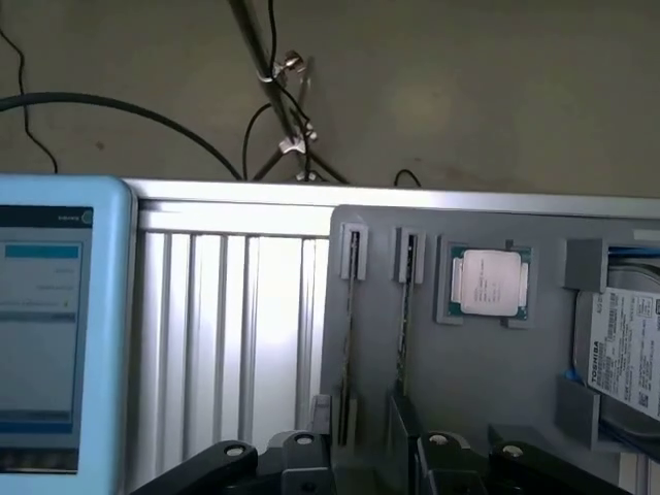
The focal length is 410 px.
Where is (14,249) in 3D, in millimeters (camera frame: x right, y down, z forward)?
(-199, -2, 254)

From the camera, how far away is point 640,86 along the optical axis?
114.7 centimetres

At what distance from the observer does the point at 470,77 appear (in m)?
1.150

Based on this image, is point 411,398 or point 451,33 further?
point 451,33

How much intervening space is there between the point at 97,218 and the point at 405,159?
3.230 feet

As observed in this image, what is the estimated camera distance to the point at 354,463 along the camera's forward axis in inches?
10.72

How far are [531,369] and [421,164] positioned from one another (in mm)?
929

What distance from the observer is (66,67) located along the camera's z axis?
1.155m

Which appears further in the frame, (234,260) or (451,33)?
(451,33)

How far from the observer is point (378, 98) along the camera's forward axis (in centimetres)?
114.6

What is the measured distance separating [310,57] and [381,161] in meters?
0.361

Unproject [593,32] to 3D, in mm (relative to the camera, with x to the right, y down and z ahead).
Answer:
(761, -634, 1156)

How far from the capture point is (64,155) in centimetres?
114.2

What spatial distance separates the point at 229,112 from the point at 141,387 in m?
1.001

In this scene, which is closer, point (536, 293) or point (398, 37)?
point (536, 293)

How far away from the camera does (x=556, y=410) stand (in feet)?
0.894

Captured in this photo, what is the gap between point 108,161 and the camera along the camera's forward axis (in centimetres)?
113.9

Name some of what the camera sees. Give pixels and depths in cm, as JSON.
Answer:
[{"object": "grey parts tray", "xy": [474, 382], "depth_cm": 27.4}, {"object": "hard drive", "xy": [623, 351], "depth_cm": 22.2}, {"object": "ram", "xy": [404, 340], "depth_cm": 26.7}, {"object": "ribbed worktop", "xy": [227, 329], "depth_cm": 28.7}, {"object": "CPU", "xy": [490, 281], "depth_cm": 26.2}]
